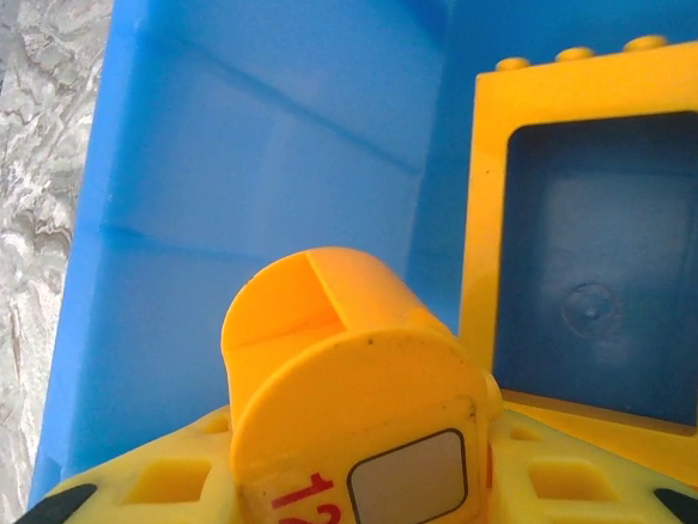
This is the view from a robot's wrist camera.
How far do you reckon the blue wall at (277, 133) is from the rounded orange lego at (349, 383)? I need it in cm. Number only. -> 6.8
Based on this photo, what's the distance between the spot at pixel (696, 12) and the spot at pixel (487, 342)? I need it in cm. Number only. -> 10.8
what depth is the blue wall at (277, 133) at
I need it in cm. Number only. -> 10.9
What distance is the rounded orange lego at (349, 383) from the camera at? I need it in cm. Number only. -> 6.2
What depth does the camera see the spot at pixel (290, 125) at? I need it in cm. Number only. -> 11.2
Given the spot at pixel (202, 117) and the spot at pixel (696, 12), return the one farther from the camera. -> spot at pixel (696, 12)
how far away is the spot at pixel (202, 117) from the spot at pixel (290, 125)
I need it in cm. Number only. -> 2.4
